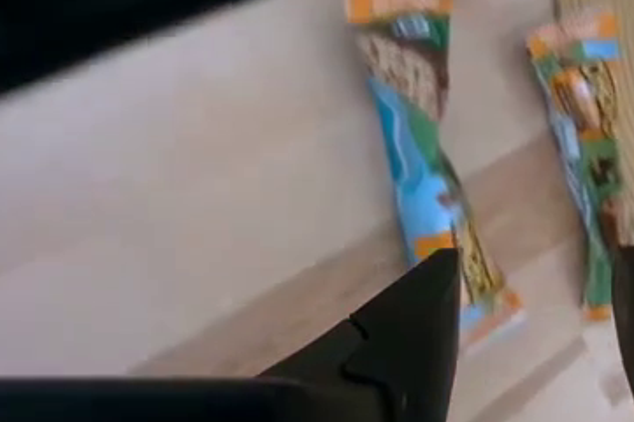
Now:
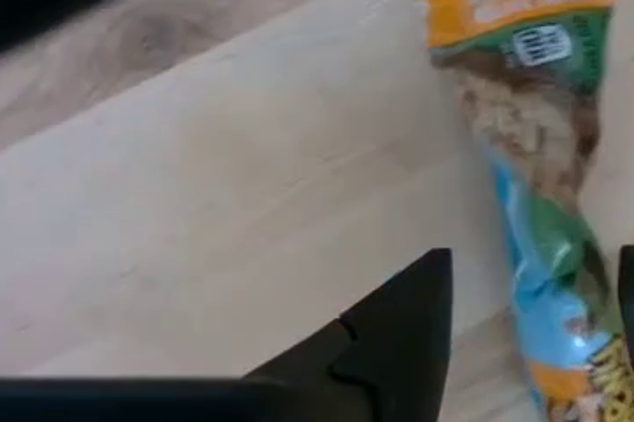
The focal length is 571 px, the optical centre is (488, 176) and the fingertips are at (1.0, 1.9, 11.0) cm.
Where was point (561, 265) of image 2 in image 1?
[431, 160]
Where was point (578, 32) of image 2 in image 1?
[433, 21]
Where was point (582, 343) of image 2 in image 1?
[446, 213]
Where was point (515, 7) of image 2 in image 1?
[397, 4]
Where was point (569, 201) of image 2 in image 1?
[434, 116]
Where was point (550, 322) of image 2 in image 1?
[424, 199]
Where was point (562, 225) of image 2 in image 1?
[431, 132]
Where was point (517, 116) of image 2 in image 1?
[402, 62]
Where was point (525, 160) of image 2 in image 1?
[408, 86]
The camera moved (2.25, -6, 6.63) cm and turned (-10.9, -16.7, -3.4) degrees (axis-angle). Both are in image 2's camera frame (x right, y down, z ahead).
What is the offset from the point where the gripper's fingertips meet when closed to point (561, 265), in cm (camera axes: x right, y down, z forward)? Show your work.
Same point in image 1: (431, 160)
Lens distortion: small
Without the rotation = (431, 160) rotated by (10.9, 16.7, 3.4) degrees = (605, 49)
Disparity in y = 49 - 265 = -216 px
Pixels from centre = 49 - 176 = -127 px
Depth = (focal length * move down - pixels from centre * move ahead) / disparity = (571 * (-6) - (-127) * 6.63) / (-216) = (-3426 - (-842.01)) / (-216) = -2583.99 / (-216) = 12.0 cm
Right of the camera = (x - centre x) * depth / focal length = (561 - 488) * 12.0 / 571 = 1.5 cm
Down from the camera = (y - centre y) * depth / focal length = (265 - 176) * 12.0 / 571 = 1.9 cm
From the fingertips = (right, down, depth) - fingertips = (1.5, 1.9, 12.0) - (1.0, 1.9, 11.0) = (0.5, 0.0, 1.0) cm
Is that point where the fingertips would close? maybe
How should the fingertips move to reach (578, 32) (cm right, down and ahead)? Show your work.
Same point in image 1: (433, 21)
Lens distortion: small
Without the rotation = (433, 21) rotated by (10.9, 16.7, 3.4) degrees = (617, -106)
Disparity in y = -106 - 32 = -138 px
Pixels from centre = -106 - 176 = -282 px
Depth = (focal length * move down - pixels from centre * move ahead) / disparity = (571 * (-6) - (-282) * 6.63) / (-138) = (-3426 - (-1869.66)) / (-138) = -1556.34 / (-138) = 11.3 cm
Right of the camera = (x - centre x) * depth / focal length = (578 - 488) * 11.3 / 571 = 1.8 cm
Down from the camera = (y - centre y) * depth / focal length = (32 - 176) * 11.3 / 571 = -2.8 cm
From the fingertips = (right, down, depth) - fingertips = (1.8, -2.8, 11.3) - (1.0, 1.9, 11.0) = (0.8, -4.7, 0.3) cm
Is that point where the fingertips would close? no
